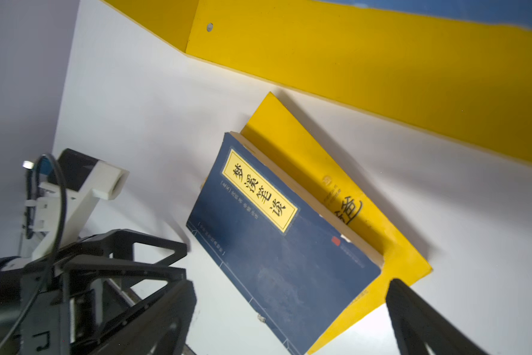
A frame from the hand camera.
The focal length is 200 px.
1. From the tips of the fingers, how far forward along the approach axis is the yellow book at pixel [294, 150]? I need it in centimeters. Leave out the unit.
13.1
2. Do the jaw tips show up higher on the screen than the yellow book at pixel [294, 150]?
No.
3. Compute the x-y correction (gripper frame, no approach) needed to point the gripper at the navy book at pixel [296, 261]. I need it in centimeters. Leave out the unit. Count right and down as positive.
(0.8, 6.3)
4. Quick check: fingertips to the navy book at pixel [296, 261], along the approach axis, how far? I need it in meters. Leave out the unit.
0.074
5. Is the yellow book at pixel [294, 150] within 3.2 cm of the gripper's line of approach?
Yes.
